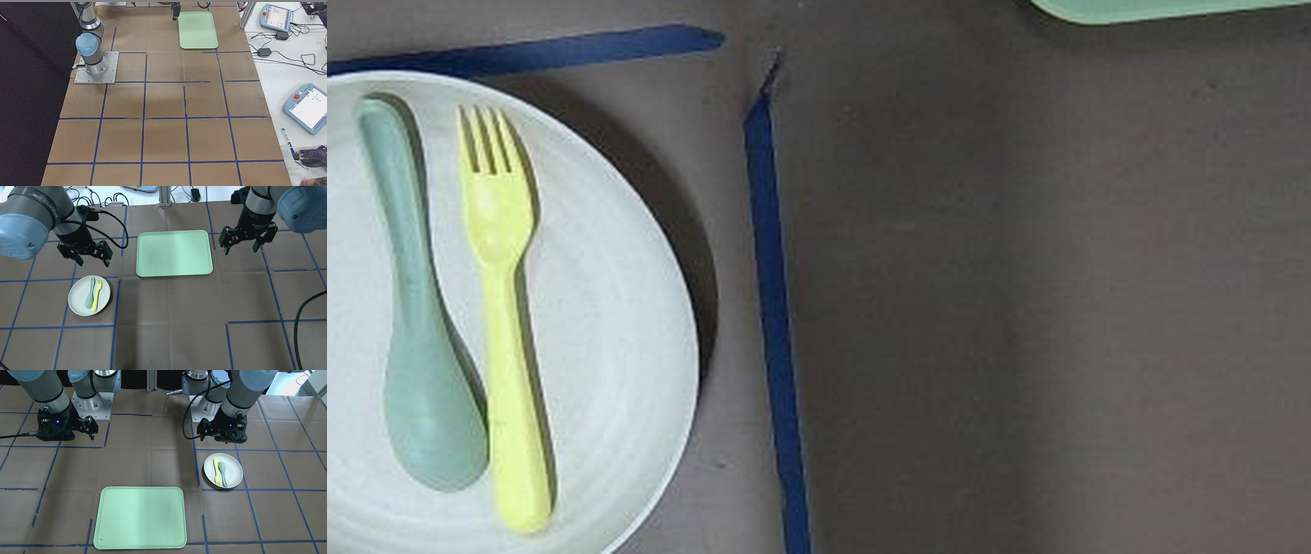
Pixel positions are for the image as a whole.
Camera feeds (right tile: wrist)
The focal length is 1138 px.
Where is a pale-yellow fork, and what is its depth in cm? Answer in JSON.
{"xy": [507, 326], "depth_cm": 41.6}
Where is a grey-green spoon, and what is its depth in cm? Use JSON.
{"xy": [420, 326], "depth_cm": 41.8}
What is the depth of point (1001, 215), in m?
0.41
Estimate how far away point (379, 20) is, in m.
0.40
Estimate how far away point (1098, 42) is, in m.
0.40
